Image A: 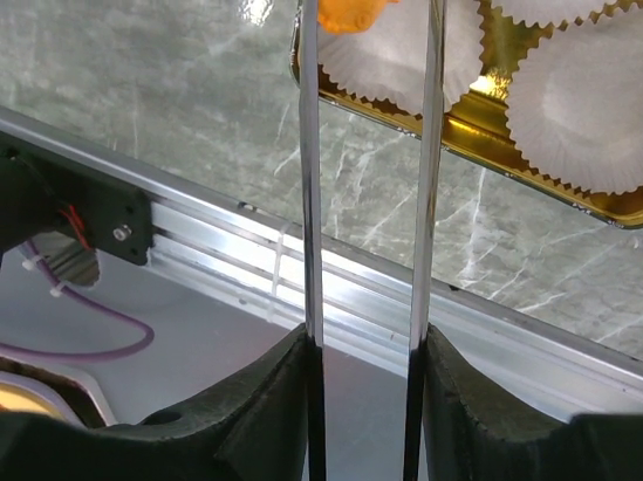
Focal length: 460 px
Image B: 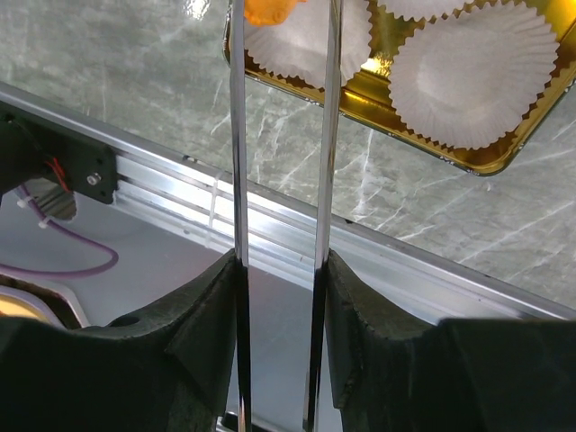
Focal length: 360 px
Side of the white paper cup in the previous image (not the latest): right.
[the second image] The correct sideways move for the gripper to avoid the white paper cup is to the left.
